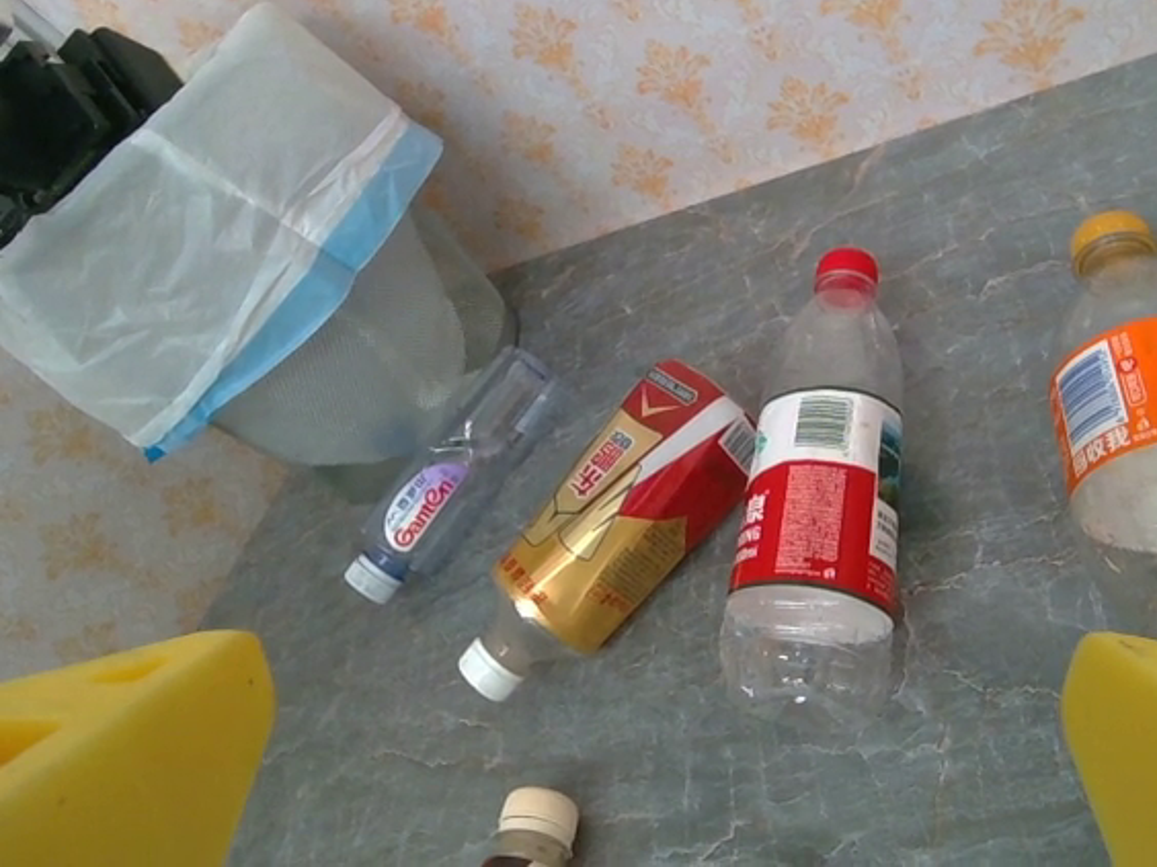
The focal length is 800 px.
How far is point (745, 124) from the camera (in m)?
0.563
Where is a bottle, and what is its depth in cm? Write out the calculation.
Location: (813, 585)
Opposite edges: (751, 483), (896, 492)
Span in the image = √((896 − 751)² + (492 − 483)²) = 145 px
Real span ≈ 5.8 cm
Depth = focal length × real span ÷ span in the image = 800 × 5.8 ÷ 145 = 32.0 cm
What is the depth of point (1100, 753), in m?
0.087
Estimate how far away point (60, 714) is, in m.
0.070
